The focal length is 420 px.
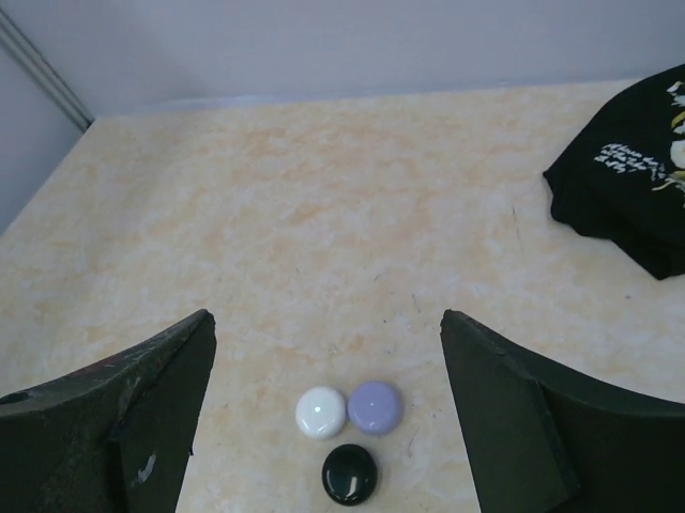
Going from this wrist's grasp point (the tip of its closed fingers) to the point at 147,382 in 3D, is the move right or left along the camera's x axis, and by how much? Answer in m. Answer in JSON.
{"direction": "left", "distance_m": 0.040}

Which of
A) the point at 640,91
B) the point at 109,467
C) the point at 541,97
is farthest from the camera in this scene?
the point at 541,97

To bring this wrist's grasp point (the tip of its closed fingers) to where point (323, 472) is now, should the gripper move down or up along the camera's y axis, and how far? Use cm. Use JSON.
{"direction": "down", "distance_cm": 16.7}

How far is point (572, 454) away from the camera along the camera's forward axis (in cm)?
6.9

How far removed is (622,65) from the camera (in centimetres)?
56.1

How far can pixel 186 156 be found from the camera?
0.719 metres

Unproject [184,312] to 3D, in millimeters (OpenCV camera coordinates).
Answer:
(-198, 66, 526)

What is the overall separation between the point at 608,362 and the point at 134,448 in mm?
405

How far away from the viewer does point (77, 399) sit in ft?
0.232

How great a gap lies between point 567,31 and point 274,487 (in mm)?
643

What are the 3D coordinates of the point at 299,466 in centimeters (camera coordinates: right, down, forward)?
(-4.0, 19.3, 38.9)

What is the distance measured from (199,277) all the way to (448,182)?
0.348 m

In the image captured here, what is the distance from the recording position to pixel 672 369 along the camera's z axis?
0.358m

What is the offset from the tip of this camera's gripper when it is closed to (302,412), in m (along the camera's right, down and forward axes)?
(-0.034, 0.124, 0.248)

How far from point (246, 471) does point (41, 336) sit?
373 mm

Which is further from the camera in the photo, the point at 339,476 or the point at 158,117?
the point at 158,117

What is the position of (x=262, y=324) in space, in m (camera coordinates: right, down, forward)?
(-0.092, 0.075, 0.487)

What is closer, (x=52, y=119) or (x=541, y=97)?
(x=541, y=97)

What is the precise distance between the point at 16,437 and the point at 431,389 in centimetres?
38.0

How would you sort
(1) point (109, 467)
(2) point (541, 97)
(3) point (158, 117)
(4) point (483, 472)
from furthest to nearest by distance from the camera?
(3) point (158, 117), (2) point (541, 97), (4) point (483, 472), (1) point (109, 467)

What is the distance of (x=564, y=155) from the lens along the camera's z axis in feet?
1.580

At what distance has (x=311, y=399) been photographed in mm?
403

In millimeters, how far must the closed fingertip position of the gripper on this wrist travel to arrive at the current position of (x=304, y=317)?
335

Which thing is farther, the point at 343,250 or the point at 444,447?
the point at 343,250

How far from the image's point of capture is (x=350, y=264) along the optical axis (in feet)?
1.656

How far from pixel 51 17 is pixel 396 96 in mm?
618

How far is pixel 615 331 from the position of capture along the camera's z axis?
0.387m
